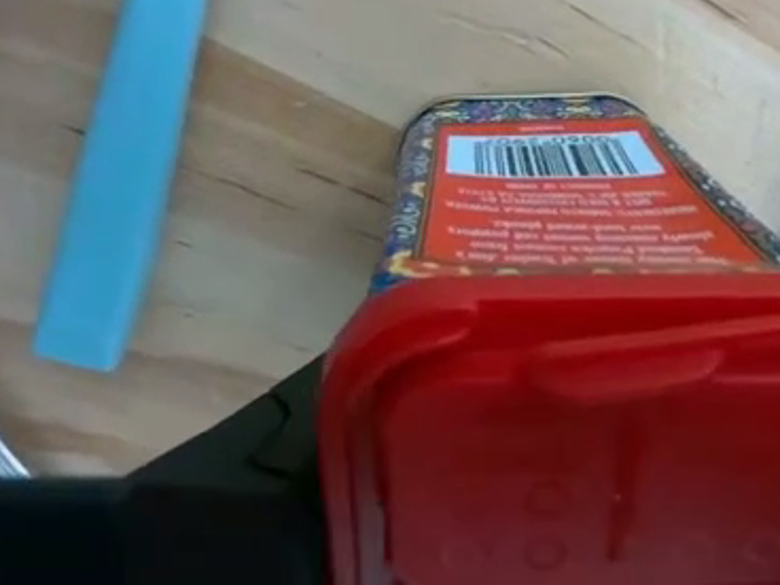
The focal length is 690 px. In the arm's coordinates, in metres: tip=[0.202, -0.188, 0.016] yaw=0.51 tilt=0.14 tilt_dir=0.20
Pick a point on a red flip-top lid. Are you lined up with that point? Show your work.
Red flip-top lid: pixel (596, 429)
Where the gripper would land: (522, 247)
Offset right in the image ≈ -0.008 m (as if seen from straight overhead; perspective puts the point's pixel right of the landing spot)
Offset up in the image ≈ 0.024 m (as if seen from straight overhead; perspective puts the point's pixel below the landing spot)
Image right, in the arm's axes = (cos(yaw), sin(yaw)) = (cos(0.51), sin(0.51)) = (0.873, 0.488)
Image up, in the arm's axes = (-sin(yaw), cos(yaw)) = (-0.488, 0.873)
Move = offset right * image right + offset up * image up = -0.008 * (0.873, 0.488) + 0.024 * (-0.488, 0.873) = (-0.019, 0.017) m
New position = tip + move = (0.202, -0.188) + (-0.019, 0.017) = (0.183, -0.171) m
Length of the move = sqrt((-0.019)^2 + 0.017^2) = 0.025 m
Lined up (within 0.02 m)? 0.025 >= 0.02, so no
